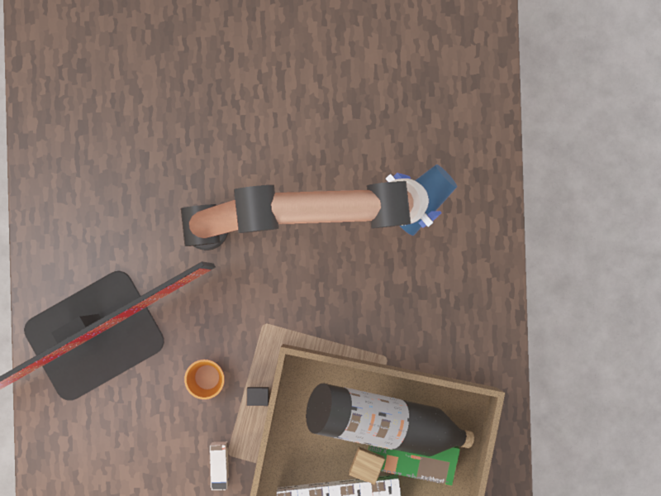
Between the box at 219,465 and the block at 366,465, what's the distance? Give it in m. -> ~0.27 m.
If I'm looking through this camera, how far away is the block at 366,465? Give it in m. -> ~3.33 m.
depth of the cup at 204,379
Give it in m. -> ~3.48 m.
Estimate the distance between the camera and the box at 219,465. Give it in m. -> ~3.41 m.
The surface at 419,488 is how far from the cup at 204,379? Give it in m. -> ~0.44 m.
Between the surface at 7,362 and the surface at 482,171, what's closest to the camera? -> The surface at 482,171.
